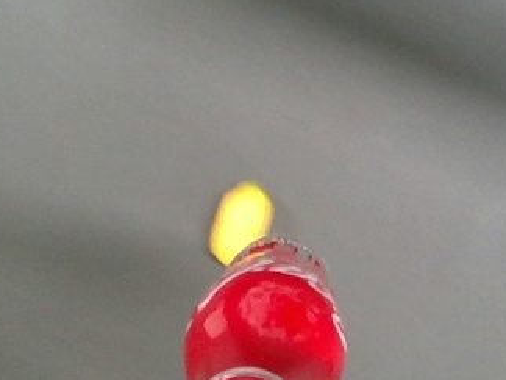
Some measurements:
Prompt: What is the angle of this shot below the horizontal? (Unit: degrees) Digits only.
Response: 84

